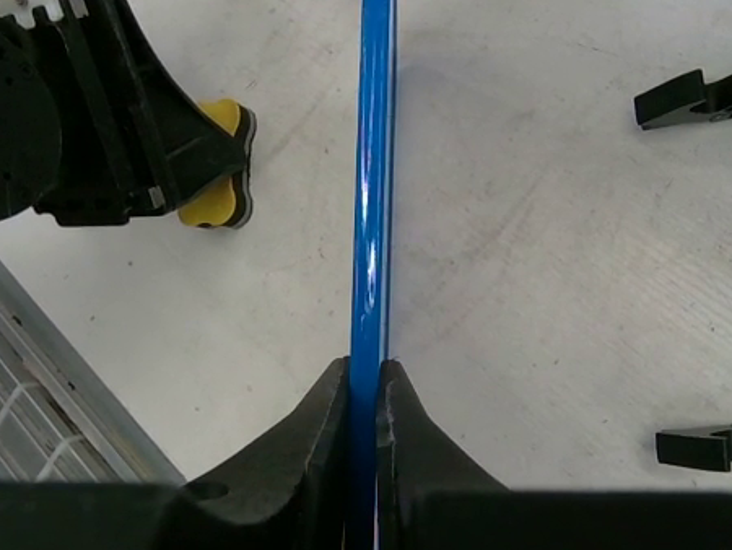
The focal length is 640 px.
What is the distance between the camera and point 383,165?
0.128m

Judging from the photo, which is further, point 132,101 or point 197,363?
point 197,363

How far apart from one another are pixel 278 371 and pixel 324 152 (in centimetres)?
12.4

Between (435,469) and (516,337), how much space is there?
23.2cm

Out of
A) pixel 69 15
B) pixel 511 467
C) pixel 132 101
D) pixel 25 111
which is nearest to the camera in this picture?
pixel 25 111

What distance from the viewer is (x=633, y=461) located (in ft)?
0.914

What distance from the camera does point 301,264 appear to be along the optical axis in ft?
1.170

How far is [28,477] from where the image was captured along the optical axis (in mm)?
425

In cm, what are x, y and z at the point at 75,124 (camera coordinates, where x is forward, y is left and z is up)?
(26.3, 11.7, 6.0)

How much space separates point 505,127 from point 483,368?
12.0 cm

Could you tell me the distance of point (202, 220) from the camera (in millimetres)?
361

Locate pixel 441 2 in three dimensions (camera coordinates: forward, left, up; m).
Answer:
(0.339, -0.040, 0.143)

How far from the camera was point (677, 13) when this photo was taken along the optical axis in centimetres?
29.2

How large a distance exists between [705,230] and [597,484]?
0.124 metres

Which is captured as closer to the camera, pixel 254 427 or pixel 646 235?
pixel 646 235

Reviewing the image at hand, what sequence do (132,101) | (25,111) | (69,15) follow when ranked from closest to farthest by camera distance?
(25,111), (69,15), (132,101)

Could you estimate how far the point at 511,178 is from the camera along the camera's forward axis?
315 mm

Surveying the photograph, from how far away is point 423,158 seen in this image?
1.097 ft

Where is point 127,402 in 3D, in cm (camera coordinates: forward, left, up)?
(39.5, 14.7, -7.9)

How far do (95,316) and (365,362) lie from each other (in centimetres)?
33.7

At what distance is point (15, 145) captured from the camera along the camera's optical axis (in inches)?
7.13

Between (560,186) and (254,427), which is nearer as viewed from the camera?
(560,186)

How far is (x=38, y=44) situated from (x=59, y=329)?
227 mm
